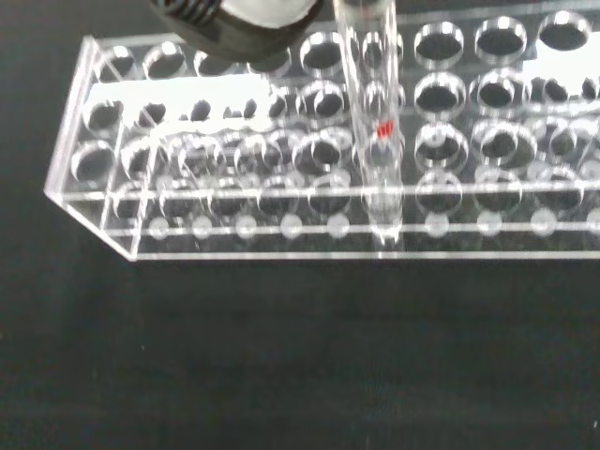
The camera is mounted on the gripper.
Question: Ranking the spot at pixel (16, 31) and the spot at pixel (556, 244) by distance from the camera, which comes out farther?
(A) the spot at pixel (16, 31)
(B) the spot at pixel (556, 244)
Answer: (A)

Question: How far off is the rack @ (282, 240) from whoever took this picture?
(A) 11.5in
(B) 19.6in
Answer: (A)

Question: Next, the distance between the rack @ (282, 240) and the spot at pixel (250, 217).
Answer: 0.8in

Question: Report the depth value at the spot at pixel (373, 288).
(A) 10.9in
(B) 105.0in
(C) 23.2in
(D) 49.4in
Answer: (A)

